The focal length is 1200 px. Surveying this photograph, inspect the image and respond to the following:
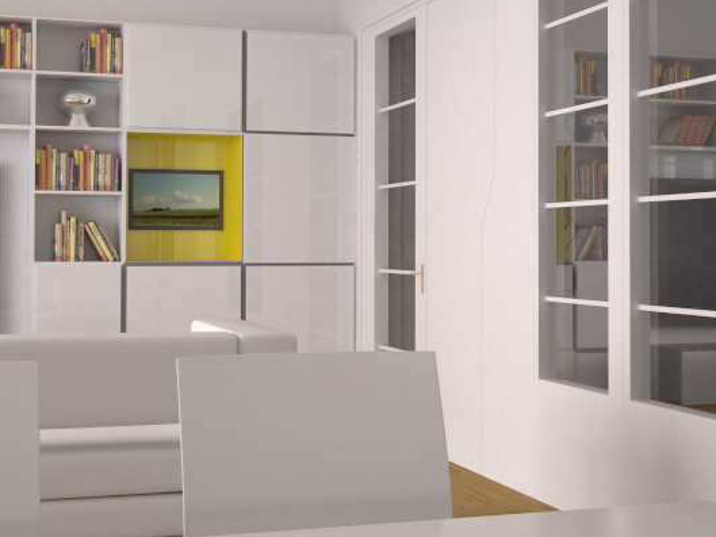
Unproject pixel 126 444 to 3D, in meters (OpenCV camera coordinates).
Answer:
(-0.69, 0.53, 3.61)

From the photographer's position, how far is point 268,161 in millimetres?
7539

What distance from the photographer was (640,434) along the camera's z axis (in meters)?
4.53

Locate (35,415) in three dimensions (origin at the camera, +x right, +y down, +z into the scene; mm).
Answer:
(-521, 238, 1946)

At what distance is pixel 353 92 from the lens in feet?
25.3

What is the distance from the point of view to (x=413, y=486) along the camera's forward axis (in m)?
2.12

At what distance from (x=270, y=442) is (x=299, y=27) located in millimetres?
6215

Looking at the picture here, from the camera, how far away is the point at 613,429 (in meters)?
4.72

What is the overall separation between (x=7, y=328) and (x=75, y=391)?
4.11 meters

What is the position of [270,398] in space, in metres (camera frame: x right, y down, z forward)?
(-0.15, 0.23, 2.11)

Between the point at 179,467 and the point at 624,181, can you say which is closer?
the point at 179,467

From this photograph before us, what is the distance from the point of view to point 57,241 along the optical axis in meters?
7.19

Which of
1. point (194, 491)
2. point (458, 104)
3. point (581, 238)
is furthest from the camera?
point (458, 104)

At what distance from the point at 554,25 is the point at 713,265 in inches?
61.0

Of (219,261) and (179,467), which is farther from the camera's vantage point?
(219,261)

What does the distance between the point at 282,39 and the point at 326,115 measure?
56cm

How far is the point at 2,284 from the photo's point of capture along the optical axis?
7.33 metres

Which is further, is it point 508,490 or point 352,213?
point 352,213

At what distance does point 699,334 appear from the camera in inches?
167

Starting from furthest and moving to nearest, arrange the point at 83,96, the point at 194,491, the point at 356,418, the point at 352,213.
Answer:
1. the point at 352,213
2. the point at 83,96
3. the point at 356,418
4. the point at 194,491

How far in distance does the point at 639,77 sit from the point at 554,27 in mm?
764

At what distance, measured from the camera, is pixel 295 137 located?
7.59 m

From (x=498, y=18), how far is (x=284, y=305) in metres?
2.64
